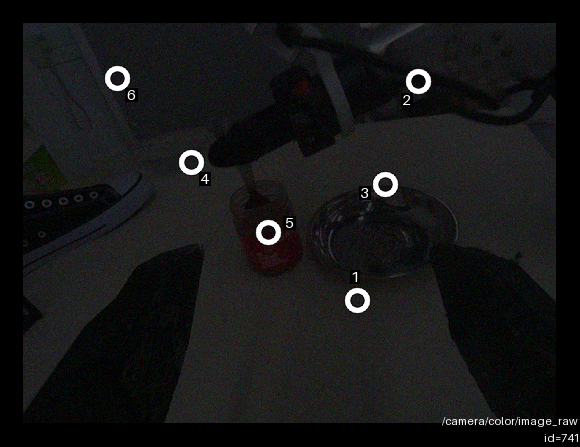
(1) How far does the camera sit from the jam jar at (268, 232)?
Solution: 29.0cm
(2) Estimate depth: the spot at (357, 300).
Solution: 27.9cm
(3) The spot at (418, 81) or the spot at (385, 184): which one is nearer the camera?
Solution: The spot at (418, 81)
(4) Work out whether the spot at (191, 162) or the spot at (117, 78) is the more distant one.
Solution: The spot at (117, 78)
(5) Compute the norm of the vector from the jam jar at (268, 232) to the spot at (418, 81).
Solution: 16.3cm
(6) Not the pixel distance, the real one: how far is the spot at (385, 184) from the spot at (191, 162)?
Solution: 35.4cm
